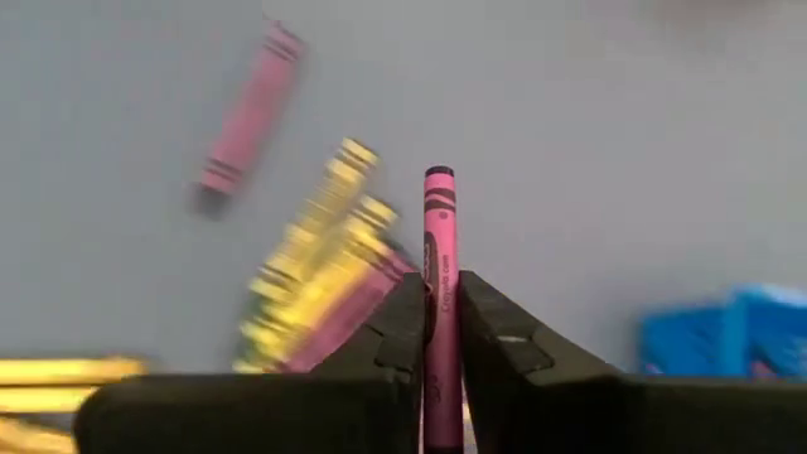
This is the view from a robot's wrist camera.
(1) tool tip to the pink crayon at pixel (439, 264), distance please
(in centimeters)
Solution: 1.5
